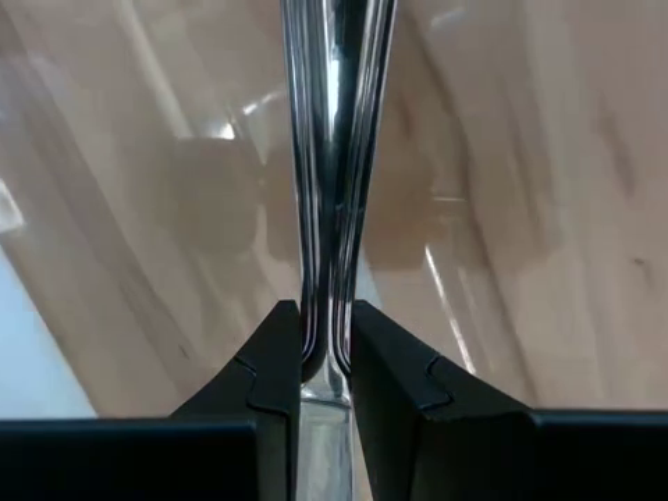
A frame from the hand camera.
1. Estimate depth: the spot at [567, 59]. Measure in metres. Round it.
0.12 m
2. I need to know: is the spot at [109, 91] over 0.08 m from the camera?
yes
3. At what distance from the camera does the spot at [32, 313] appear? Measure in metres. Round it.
0.14 m
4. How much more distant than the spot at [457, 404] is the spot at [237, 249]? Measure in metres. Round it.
0.07 m
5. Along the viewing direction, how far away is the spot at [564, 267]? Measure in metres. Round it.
0.13 m
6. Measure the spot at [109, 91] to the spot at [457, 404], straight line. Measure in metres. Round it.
0.11 m
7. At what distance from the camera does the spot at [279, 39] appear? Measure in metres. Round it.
0.11 m
